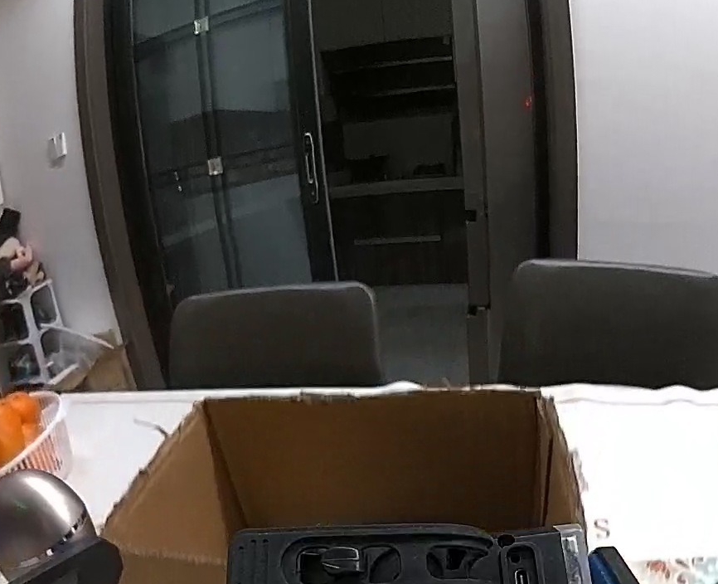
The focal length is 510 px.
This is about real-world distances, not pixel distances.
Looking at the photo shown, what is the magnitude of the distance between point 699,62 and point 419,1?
235.8 cm

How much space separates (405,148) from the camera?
11.249ft

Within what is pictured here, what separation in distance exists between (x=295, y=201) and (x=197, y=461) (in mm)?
1348

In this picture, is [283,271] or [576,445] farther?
[283,271]

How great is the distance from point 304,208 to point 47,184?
41.30 inches

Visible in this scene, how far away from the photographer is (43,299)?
1.76 meters

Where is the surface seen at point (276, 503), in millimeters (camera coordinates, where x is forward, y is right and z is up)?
(354, -65, -154)

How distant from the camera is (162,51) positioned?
155.4 centimetres

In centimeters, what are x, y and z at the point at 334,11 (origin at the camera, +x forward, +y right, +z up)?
(314.7, -23.2, 195.5)

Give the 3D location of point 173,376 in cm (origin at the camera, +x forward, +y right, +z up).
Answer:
(81.1, -31.2, -12.6)

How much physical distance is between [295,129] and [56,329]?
44.52 inches

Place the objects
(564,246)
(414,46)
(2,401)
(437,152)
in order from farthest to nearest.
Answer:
(437,152), (414,46), (564,246), (2,401)

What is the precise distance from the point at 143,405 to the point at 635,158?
1.27 m

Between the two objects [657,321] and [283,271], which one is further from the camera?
[283,271]

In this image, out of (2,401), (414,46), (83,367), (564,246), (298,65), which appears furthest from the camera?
(414,46)

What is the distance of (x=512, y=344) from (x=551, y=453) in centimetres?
53.8

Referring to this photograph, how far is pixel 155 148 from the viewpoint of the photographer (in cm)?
166.4

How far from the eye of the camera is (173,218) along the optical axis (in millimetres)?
1731

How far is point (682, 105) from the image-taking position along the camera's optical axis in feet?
3.68

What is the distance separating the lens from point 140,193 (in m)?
1.72

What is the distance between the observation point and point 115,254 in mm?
1716

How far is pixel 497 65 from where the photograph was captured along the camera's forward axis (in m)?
1.43

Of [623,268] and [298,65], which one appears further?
[298,65]
